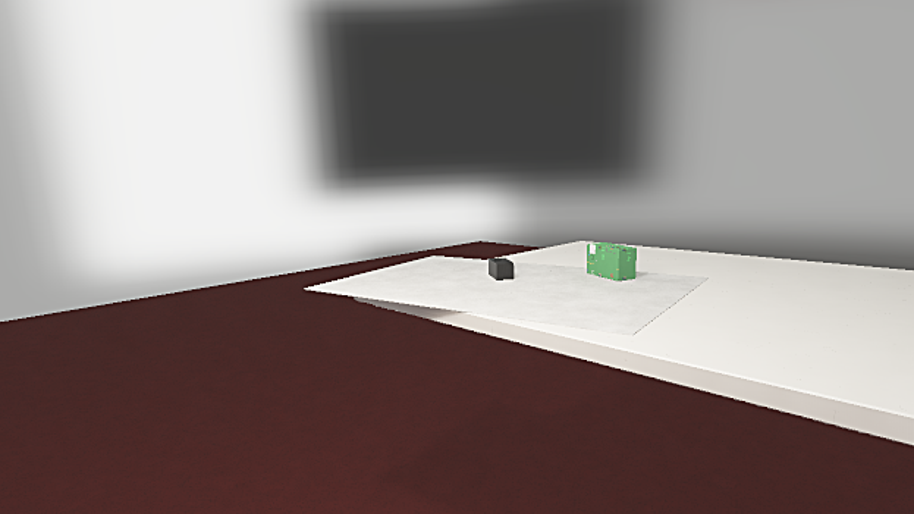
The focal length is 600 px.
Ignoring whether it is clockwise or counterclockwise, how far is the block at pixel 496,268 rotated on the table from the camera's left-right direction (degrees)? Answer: 80°
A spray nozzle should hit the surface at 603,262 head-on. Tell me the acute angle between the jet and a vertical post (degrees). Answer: 90°
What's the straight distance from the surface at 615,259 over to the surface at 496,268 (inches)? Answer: 8.6 inches
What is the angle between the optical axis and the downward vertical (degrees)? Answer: 81°
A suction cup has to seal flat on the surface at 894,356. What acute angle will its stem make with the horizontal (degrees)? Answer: 90°
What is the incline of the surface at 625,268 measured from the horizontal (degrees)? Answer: 90°
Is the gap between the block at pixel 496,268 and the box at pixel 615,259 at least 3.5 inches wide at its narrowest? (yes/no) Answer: yes
